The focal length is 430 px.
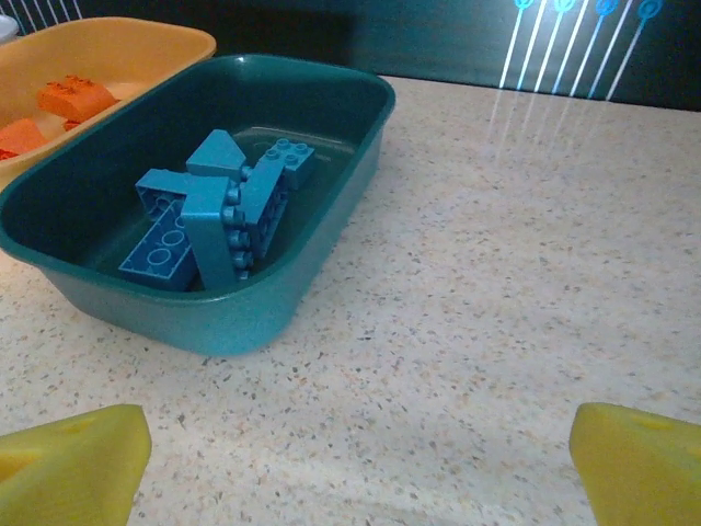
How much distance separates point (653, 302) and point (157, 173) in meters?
0.326

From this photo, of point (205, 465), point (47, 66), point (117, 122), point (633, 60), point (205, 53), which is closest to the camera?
point (205, 465)

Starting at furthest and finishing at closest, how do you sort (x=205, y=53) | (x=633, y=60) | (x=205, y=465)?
(x=633, y=60)
(x=205, y=53)
(x=205, y=465)

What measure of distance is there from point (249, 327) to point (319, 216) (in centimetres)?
6.2

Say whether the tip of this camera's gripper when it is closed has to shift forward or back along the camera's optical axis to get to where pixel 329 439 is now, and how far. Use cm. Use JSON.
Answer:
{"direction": "forward", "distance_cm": 10.6}

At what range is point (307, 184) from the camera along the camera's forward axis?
1.084 feet

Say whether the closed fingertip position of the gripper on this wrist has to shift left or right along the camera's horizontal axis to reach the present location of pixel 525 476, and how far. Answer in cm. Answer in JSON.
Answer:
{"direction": "right", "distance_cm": 7.6}

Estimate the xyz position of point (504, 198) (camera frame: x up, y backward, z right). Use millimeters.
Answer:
(52, -327, 116)

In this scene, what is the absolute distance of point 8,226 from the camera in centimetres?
20.8

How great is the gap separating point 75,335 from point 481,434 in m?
0.222

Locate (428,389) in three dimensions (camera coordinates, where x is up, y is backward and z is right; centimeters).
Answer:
(-6.2, -21.8, 3.9)

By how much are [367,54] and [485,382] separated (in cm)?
38.8

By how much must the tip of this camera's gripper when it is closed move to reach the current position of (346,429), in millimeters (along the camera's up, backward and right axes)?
(-42, -110, -4)

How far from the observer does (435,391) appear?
0.712 ft

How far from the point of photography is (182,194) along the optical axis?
0.275 meters

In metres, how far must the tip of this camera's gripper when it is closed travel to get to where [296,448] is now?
0.117

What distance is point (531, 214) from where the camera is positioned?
1.035 ft

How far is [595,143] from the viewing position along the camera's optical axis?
15.17 inches

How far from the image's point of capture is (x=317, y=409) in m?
0.210

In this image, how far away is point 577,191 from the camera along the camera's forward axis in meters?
0.335

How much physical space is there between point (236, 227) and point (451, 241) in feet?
0.475

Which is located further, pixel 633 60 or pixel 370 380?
pixel 633 60

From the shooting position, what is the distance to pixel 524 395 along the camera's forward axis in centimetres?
21.7

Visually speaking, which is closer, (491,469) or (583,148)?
(491,469)

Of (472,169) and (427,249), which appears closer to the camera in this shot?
(427,249)

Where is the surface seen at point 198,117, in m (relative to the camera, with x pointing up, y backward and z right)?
(0.119, -0.338, -0.121)

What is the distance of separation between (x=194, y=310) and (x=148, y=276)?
0.073 meters
